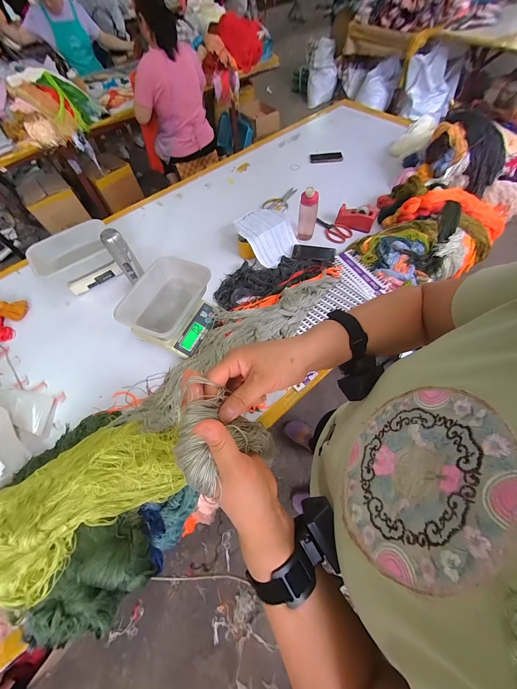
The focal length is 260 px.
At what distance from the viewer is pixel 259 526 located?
0.239 m

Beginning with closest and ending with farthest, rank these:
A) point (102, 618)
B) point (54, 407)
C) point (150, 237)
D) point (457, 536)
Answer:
point (457, 536), point (102, 618), point (54, 407), point (150, 237)

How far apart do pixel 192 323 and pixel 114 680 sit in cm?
132.4

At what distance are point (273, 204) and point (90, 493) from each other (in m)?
1.271

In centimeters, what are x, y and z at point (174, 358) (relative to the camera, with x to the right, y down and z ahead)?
(-27.6, 4.7, 84.3)

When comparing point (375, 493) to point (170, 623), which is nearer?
point (375, 493)

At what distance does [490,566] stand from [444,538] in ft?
0.078

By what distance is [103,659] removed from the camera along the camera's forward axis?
94.0 cm

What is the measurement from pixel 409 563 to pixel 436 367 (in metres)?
0.159

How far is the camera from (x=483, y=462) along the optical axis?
6.68 inches

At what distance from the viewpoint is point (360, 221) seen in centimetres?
107.8

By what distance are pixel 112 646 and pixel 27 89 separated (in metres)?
3.095

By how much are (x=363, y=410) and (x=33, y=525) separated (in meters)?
0.617

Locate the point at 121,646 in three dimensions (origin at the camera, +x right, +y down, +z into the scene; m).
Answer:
(-0.527, 1.161, 0.981)

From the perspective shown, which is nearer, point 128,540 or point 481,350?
point 481,350

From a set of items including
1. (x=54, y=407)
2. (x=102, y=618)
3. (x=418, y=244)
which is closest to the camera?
(x=102, y=618)

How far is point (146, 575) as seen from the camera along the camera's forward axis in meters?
0.498

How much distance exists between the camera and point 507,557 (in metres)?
0.139

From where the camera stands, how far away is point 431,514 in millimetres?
178

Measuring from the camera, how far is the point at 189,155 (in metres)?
2.102

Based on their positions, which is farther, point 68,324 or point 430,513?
point 68,324

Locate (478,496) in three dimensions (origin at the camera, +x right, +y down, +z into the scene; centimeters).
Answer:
(13.8, 9.5, 16.1)

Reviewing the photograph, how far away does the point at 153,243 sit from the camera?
1.394 m
